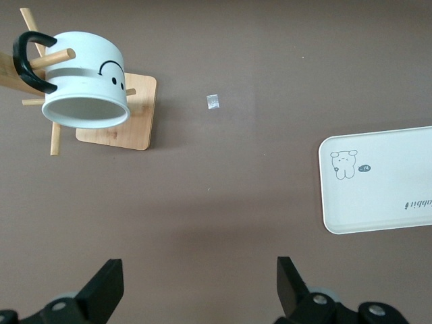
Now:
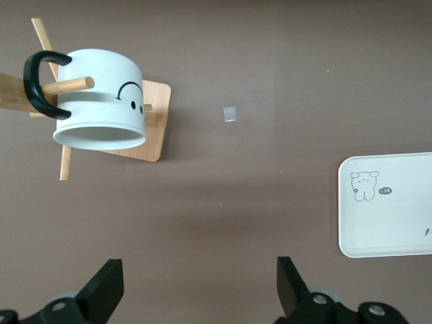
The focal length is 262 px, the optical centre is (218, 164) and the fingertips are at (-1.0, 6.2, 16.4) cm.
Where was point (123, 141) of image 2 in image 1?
[109, 119]
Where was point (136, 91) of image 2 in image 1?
[117, 69]
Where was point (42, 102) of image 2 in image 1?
[31, 75]
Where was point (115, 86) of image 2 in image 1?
[96, 63]
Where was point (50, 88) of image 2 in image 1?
[37, 62]
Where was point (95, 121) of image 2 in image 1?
[79, 93]
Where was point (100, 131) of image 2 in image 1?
[85, 106]
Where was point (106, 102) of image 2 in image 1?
[89, 77]
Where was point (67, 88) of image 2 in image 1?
[52, 60]
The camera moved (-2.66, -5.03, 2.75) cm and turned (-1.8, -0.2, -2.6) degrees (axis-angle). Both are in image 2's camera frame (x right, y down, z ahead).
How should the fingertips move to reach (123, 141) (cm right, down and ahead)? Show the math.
In image 1: (109, 119)
Lens distortion: small
With the camera's turn undone = (109, 119) rotated by (1.8, 0.2, 2.6) degrees = (112, 106)
Disparity in y = 106 − 141 = -35 px
Pixels from centre = 106 − 164 = -58 px
Depth = (focal length × move down − pixels from centre × move ahead) ÷ disparity = (262 × (-5.03) − (-58) × 2.75) ÷ (-35) = (-1317.86 − (-159.5)) ÷ (-35) = -1158.36 ÷ (-35) = 33.1 cm
Right of the camera = (x − centre x) × depth ÷ focal length = (123 − 218) × 33.1 ÷ 262 = -12.0 cm
Down from the camera = (y − centre y) × depth ÷ focal length = (141 − 164) × 33.1 ÷ 262 = -2.9 cm
Offset = (right, down, depth) − fingertips = (-12.0, -2.9, 33.1) − (-1.0, 6.2, 16.4) = (-11.0, -9.1, 16.7) cm
Between the fingers? no
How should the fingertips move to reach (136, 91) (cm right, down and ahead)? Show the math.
In image 1: (117, 69)
Lens distortion: small
With the camera's turn undone = (117, 69) rotated by (1.8, 0.2, 2.6) degrees = (121, 55)
Disparity in y = 55 − 91 = -36 px
Pixels from centre = 55 − 164 = -109 px
Depth = (focal length × move down − pixels from centre × move ahead) ÷ disparity = (262 × (-5.03) − (-109) × 2.75) ÷ (-36) = (-1317.86 − (-299.75)) ÷ (-36) = -1018.11 ÷ (-36) = 28.3 cm
Right of the camera = (x − centre x) × depth ÷ focal length = (136 − 218) × 28.3 ÷ 262 = -8.9 cm
Down from the camera = (y − centre y) × depth ÷ focal length = (91 − 164) × 28.3 ÷ 262 = -7.9 cm
Offset = (right, down, depth) − fingertips = (-8.9, -7.9, 28.3) − (-1.0, 6.2, 16.4) = (-7.9, -14.1, 11.9) cm
Between the fingers? no
